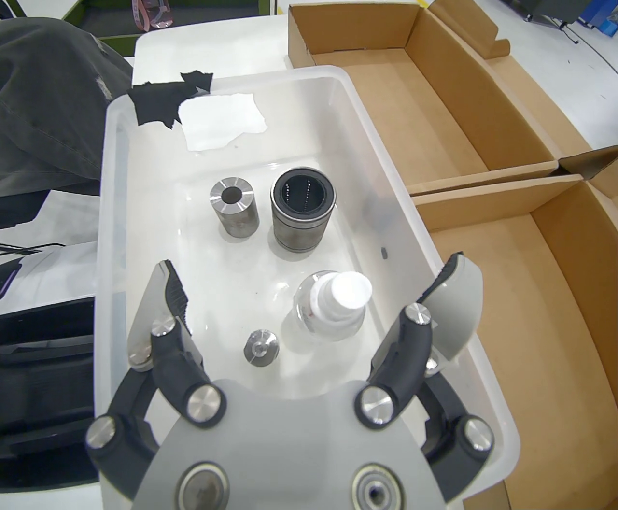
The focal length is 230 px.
**Question:** Which would the camera see as farther away: the cardboard boxes at (419, 120) or the steel sleeve at (235, 210)?
**Answer:** cardboard boxes

**Question:** Figure out the length of the steel sleeve at (235, 210). Use inches. Roughly is fine. Number only.
**Answer:** 2

**Question:** Check whether the steel sleeve at (235, 210) measures more than 2 inches from side to side.
**Answer:** Nope

**Question:** What is the distance between the camera and the bin at (106, 202)? Use inches. Roughly is fine. Number only.
**Answer:** 6

